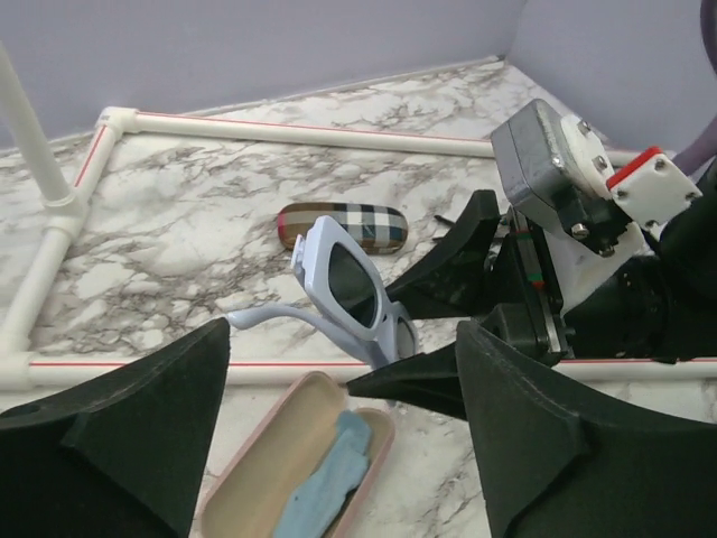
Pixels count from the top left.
How far does the surface at (173, 502) lie from the point of view of this shot in millimetres? No need to be exact. Write numbers in words.

one hundred four millimetres

Need the farther of the surface at (659, 82) and the surface at (232, 223) from the camera.

the surface at (659, 82)

Are the camera and the surface at (207, 27) more than 270 millimetres apart? (Y/N)

Y

Is the surface at (513, 262) nearer the camera than the surface at (158, 238) is? (Y/N)

Y

Distance between the surface at (629, 327) and the surface at (158, 238) please
In millimetres, please. No need to be exact. Write numbers in words.

four hundred eighty-seven millimetres

distance from camera to the surface at (629, 327) in millimetres? No need to be exact. Write numbers in words.

two hundred eleven millimetres

